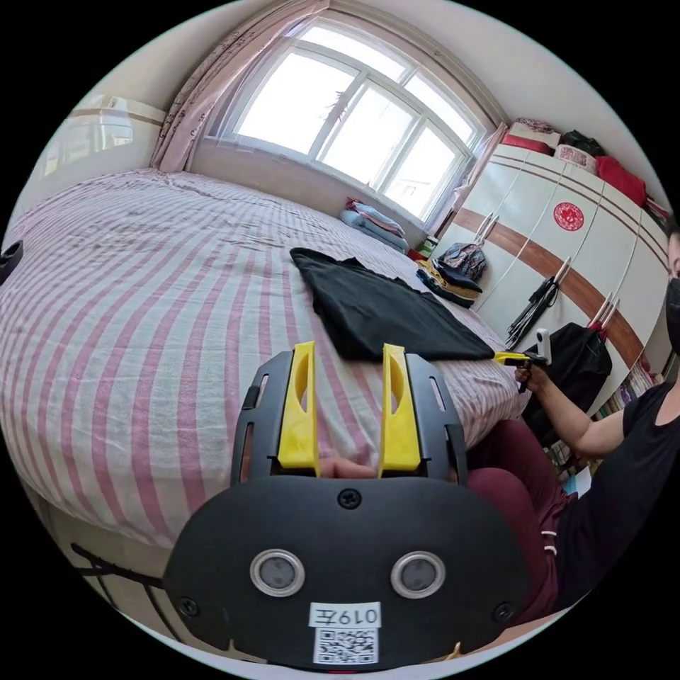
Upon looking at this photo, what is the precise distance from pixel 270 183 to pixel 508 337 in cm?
253.1

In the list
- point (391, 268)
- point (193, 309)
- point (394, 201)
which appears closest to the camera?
point (193, 309)

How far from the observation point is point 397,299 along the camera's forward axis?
498 millimetres

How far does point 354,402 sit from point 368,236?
5.289 ft

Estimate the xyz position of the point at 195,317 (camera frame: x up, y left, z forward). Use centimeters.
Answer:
(2.8, 16.0, 18.1)

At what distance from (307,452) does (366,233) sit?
5.979 feet

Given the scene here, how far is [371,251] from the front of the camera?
1.036 m

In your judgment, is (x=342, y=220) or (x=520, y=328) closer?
(x=520, y=328)

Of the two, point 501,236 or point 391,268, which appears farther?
point 501,236

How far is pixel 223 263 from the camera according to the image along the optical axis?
297 millimetres

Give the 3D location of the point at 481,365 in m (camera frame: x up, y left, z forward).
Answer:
(-0.058, -0.376, 0.466)

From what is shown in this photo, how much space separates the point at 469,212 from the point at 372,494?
272.5cm

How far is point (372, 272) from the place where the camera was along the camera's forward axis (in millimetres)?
592

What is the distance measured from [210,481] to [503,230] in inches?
96.51

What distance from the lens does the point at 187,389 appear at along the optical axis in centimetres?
12.2

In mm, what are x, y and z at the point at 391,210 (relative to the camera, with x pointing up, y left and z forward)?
(1518, -551, 1951)

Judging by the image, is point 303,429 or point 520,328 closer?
point 303,429

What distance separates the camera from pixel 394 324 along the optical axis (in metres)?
0.374

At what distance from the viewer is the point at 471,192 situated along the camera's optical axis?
5.522 ft

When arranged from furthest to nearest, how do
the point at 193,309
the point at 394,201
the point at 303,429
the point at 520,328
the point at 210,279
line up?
the point at 394,201, the point at 520,328, the point at 210,279, the point at 193,309, the point at 303,429

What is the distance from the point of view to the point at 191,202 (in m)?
0.492

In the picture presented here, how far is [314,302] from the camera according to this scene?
323 mm

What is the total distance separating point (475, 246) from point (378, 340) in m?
2.091
